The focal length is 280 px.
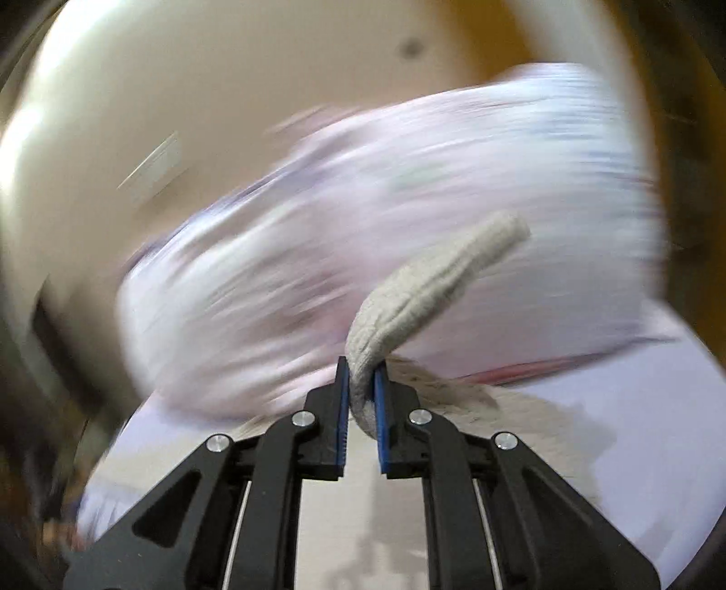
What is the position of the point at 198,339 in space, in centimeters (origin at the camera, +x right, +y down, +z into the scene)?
(-25.8, 6.6, 38.0)

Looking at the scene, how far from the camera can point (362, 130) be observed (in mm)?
318

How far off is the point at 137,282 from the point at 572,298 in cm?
70.1

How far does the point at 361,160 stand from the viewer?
0.32 m

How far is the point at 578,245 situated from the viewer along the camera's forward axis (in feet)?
0.68

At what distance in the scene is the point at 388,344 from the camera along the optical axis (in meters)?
0.11

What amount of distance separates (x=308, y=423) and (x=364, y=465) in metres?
0.26

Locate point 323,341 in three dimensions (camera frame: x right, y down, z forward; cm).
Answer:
(-5.9, 6.3, 39.4)

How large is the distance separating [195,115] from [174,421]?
2.240ft

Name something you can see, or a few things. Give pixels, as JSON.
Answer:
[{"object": "sheet", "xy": [672, 454]}]

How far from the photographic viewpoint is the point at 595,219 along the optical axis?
0.19 m

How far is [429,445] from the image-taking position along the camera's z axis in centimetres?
6.5

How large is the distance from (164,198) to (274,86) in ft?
1.19

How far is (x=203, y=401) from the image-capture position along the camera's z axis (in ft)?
1.29

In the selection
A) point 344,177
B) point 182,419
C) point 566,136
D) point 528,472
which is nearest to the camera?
point 528,472

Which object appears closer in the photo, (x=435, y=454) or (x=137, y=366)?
(x=435, y=454)

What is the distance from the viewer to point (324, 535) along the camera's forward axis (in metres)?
0.21

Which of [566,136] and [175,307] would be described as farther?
[175,307]
